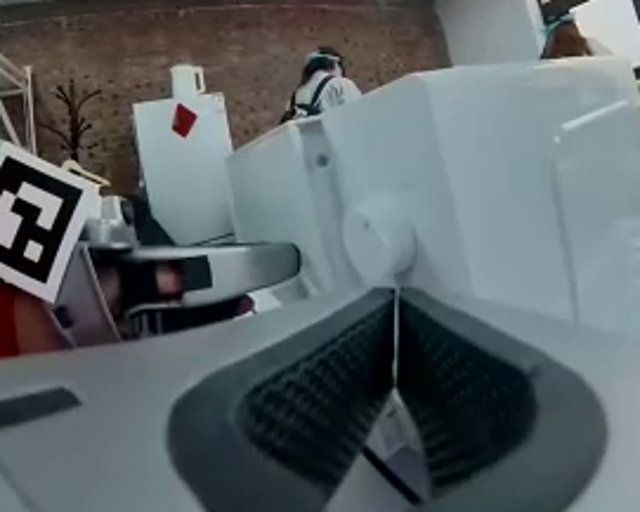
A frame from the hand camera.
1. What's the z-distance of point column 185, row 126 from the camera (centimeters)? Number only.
193.4
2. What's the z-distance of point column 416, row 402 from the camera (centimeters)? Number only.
11.2
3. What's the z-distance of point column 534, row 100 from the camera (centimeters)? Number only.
14.7
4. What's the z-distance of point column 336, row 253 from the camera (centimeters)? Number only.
21.6
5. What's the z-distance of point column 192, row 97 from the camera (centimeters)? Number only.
191.7
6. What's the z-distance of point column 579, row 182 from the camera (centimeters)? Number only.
17.3
